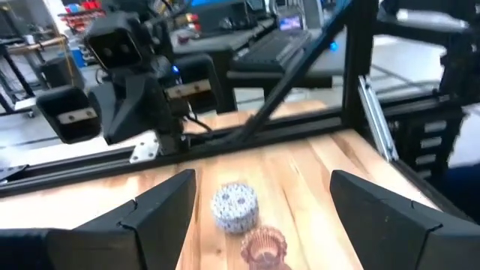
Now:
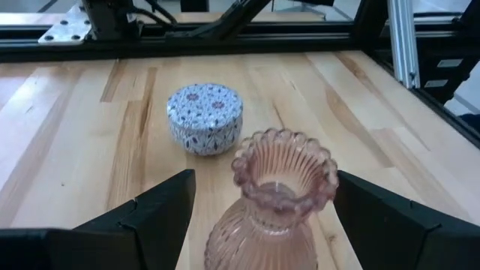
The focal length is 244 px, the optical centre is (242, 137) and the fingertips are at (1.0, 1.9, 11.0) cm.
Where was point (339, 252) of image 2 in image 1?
out of view
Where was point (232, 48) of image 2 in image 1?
[252, 144]
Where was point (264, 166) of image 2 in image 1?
[257, 245]
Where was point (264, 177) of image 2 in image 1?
[258, 251]
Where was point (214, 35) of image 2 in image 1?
[239, 139]
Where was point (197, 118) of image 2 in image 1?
[229, 212]
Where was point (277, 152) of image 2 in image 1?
[264, 240]
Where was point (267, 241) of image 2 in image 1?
out of view
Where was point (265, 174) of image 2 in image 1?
[258, 249]
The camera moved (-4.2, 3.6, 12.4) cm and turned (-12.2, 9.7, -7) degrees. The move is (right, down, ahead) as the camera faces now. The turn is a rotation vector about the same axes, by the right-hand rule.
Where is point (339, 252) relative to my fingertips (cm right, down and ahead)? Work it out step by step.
In image 1: out of view, so can't triangulate
Depth ~ 15.4 cm
Right of the camera = (x - centre x) * depth / focal length = (339 - 242) * 15.4 / 244 = 6.1 cm
Down from the camera = (y - centre y) * depth / focal length = (252 - 137) * 15.4 / 244 = 7.3 cm
From the fingertips = (right, down, depth) - fingertips = (6.1, 7.3, 15.4) - (1.0, 1.9, 11.0) = (5.1, 5.4, 4.4) cm
If I closed now, would that point be between the fingertips? no
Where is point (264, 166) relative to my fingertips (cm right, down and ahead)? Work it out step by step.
In image 1: (257, 245)
Lens distortion: small
With the camera's turn undone = (257, 245) rotated by (12.2, -9.7, 7) degrees = (206, 187)
Shift in x = 206 - 264 = -58 px
Pixels from centre = 206 - 242 = -36 px
Depth = (focal length * move right - pixels from centre * move ahead) / shift = (244 * (-4.2) - (-36) * 12.4) / (-58) = (-1024.8 - (-446.4)) / (-58) = -578.4 / (-58) = 10.0 cm
Right of the camera = (x - centre x) * depth / focal length = (264 - 242) * 10.0 / 244 = 0.9 cm
Down from the camera = (y - centre y) * depth / focal length = (166 - 137) * 10.0 / 244 = 1.2 cm
From the fingertips = (right, down, depth) - fingertips = (0.9, 1.2, 10.0) - (1.0, 1.9, 11.0) = (-0.1, -0.7, -1.0) cm
If I closed now, would that point be between the fingertips? maybe
